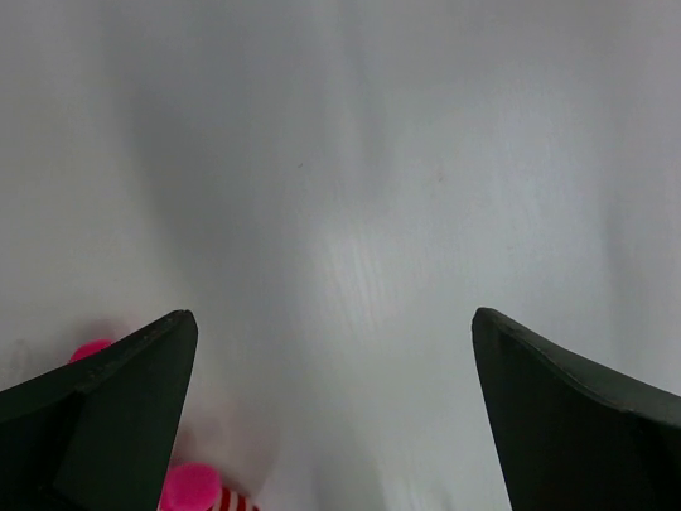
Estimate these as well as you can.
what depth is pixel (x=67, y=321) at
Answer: 0.313 meters
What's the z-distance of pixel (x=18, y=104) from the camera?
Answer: 0.275 meters
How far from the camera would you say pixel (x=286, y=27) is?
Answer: 0.273 meters
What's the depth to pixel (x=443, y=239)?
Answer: 0.313 meters
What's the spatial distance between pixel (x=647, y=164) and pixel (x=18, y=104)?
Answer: 0.378 meters
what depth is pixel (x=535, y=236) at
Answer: 0.317 meters
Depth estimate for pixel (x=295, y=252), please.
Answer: 0.310 meters
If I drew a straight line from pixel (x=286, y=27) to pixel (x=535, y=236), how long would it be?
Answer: 0.197 meters
